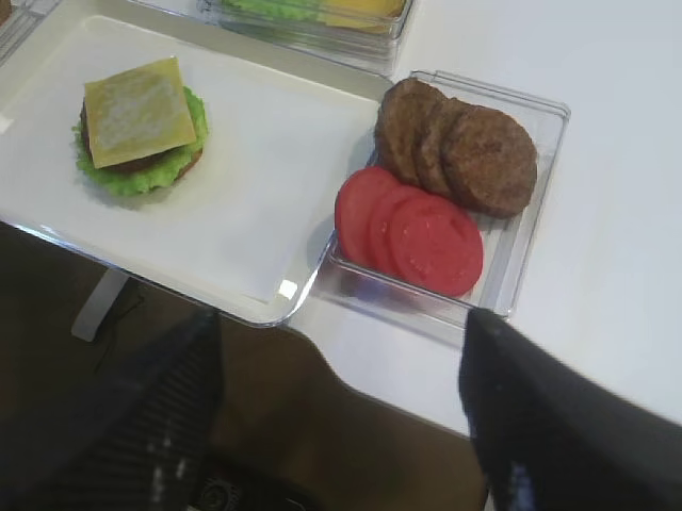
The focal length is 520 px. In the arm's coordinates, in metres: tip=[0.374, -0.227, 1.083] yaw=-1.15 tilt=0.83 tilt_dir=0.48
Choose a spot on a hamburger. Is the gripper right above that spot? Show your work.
Hamburger: at (140, 128)
Going straight down, the gripper lands at: (372, 476)
Gap right in the picture ≈ -0.178 m
Gap up in the picture ≈ 0.238 m
Picture right, in the arm's axes = (cos(yaw), sin(yaw)) = (cos(-1.15), sin(-1.15)) = (0.408, -0.913)
Picture up, in the arm's axes = (-sin(yaw), cos(yaw)) = (0.913, 0.408)
Move = gap right × picture right + gap up × picture up = -0.178 × (0.408, -0.913) + 0.238 × (0.913, 0.408) = (0.145, 0.260) m
Target = tip + move = (0.374, -0.227) + (0.145, 0.260) = (0.519, 0.033) m
Distance to move = √(0.145² + 0.260²) = 0.298 m
Lined up (within 0.02 m)? 0.298 ≥ 0.02, so no
